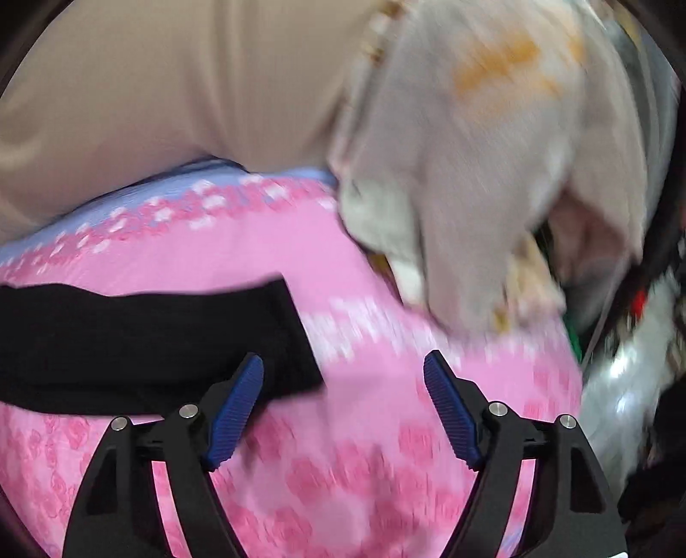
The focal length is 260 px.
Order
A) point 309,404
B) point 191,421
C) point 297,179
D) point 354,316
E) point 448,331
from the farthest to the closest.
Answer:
point 297,179
point 448,331
point 354,316
point 309,404
point 191,421

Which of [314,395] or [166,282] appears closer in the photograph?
[314,395]

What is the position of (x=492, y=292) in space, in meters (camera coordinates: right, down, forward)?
(0.159, 0.004, 0.254)

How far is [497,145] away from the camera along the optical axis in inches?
6.90

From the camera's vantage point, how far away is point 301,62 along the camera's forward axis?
28.6 cm

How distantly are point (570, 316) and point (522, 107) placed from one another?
15.22 inches

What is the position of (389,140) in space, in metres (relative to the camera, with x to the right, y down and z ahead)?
(0.055, -0.179, 0.281)

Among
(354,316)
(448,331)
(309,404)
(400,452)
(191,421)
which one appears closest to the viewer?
(191,421)

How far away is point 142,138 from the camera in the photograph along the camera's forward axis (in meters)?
0.31

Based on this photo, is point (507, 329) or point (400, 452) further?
point (507, 329)

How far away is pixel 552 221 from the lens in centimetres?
30.0

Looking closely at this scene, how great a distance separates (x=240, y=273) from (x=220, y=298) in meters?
0.05

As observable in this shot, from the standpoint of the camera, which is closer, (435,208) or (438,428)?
(438,428)

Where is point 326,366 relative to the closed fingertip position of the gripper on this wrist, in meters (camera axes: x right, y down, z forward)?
(-0.015, 0.027, 0.085)

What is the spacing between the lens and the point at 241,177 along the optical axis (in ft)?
1.44

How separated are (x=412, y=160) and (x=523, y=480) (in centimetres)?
36.9

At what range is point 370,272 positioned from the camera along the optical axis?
1.018 feet

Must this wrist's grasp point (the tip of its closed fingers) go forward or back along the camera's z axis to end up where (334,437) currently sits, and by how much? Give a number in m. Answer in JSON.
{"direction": "forward", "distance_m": 0.043}

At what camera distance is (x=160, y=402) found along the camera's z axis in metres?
0.17

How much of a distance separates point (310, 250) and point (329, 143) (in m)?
0.23

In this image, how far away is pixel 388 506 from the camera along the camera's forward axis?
13.5cm

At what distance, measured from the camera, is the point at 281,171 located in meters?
0.45

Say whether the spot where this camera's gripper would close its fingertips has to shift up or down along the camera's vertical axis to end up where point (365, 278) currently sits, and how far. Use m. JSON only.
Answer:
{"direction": "up", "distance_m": 0.048}

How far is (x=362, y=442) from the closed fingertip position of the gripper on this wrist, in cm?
8.7

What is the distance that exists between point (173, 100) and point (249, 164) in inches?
7.74

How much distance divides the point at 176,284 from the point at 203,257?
5.3 cm

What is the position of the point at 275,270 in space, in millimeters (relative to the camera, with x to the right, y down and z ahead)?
(-76, -21, 291)
